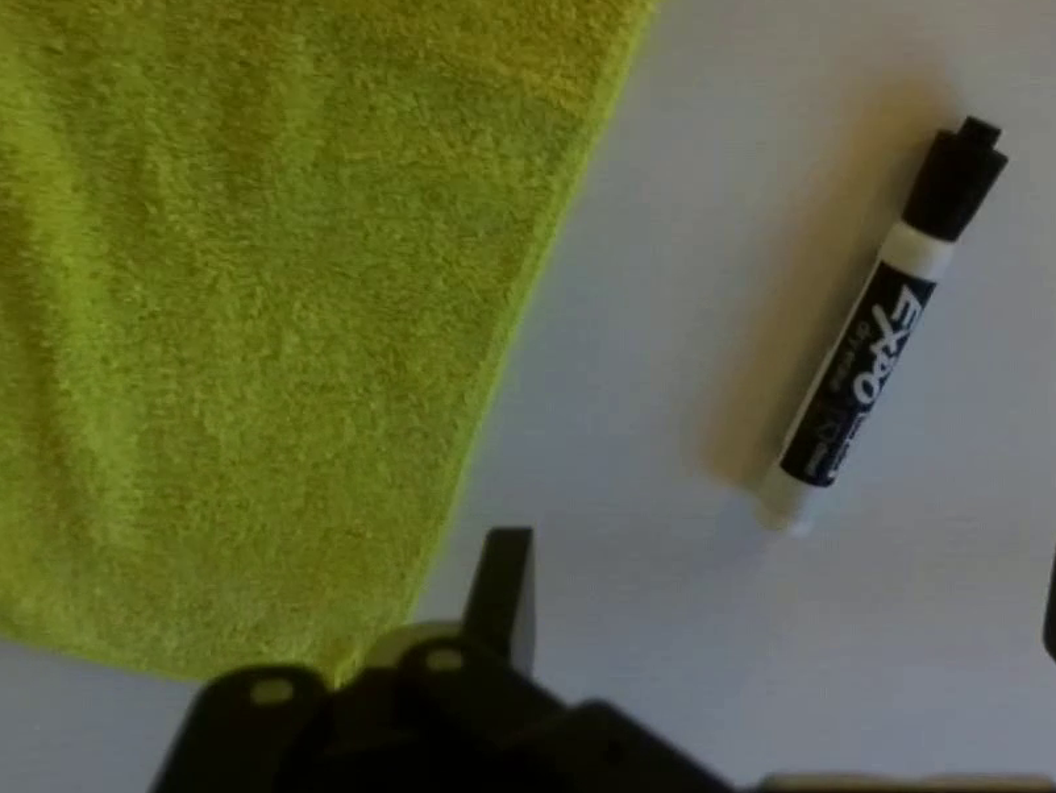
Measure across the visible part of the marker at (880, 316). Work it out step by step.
Physical size: about 12.7 cm
Opposite edges: (769, 525), (985, 122)
Size in pixels = sqrt((985 - 769)^2 + (525 - 122)^2) = 457 px
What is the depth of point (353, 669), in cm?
31.4
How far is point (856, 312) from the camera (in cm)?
25.7
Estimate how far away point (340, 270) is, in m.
0.248
